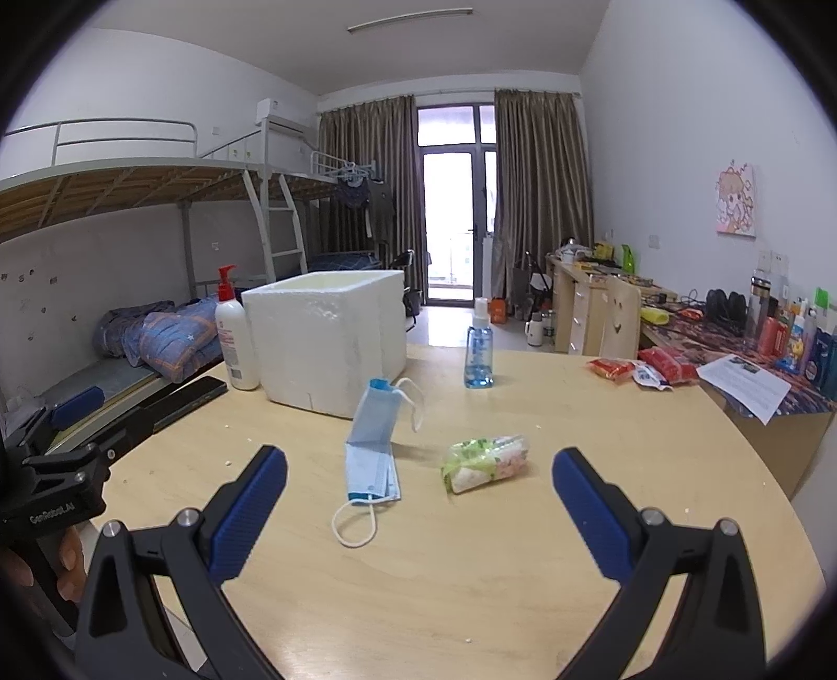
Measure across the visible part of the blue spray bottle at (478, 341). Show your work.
Real span: about 12.6 cm
Endpoints: (478, 298), (478, 388)
Span in the image = 388 - 298 = 90 px
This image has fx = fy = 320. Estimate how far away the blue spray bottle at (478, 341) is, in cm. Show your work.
Distance from the camera = focal length * real span / span in the image = 320 * 12.6 / 90 = 44.8 cm
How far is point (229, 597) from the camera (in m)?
0.15
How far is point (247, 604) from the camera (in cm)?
15.0
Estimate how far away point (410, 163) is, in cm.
324.3
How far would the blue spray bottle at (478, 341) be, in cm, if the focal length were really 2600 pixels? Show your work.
Distance from the camera = focal length * real span / span in the image = 2600 * 12.6 / 90 = 364.0 cm
